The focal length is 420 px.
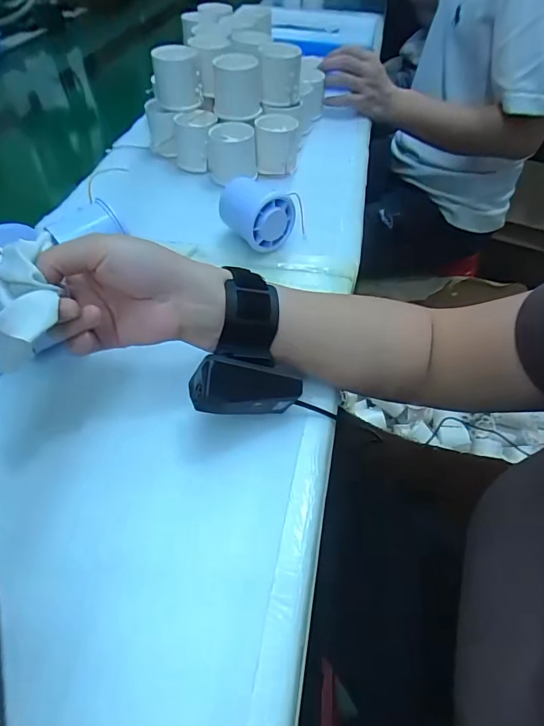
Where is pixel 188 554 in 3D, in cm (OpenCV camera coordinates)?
(-4.7, 10.8, 23.5)

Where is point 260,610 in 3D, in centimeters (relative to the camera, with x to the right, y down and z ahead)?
(-0.6, 13.2, 22.2)

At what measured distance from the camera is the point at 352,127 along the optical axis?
0.63 metres

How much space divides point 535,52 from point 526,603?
709 mm

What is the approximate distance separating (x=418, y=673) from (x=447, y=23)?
38.04 inches

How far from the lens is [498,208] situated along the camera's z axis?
839 millimetres

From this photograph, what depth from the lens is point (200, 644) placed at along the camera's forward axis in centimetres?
21.0

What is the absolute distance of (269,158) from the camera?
49.6 centimetres

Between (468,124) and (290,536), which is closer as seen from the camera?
(290,536)

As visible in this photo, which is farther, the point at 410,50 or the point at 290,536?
the point at 410,50

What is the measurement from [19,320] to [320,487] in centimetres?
19.9

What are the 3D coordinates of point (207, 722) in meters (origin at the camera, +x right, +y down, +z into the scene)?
(-0.029, 0.163, 0.189)

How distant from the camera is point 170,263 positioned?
24.6 cm

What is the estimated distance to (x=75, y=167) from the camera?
49.32 inches

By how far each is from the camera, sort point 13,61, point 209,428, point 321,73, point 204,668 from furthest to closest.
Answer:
point 13,61
point 321,73
point 209,428
point 204,668

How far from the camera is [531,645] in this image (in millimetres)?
170

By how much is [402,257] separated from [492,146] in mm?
249

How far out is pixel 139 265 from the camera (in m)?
0.24

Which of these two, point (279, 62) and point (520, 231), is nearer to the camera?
point (279, 62)

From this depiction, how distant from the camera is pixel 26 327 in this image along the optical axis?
0.22 meters

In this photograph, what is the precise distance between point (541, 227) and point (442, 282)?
701mm

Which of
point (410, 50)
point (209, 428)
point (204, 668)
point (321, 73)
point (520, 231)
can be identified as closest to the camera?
point (204, 668)

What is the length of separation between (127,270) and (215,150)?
1.011 feet
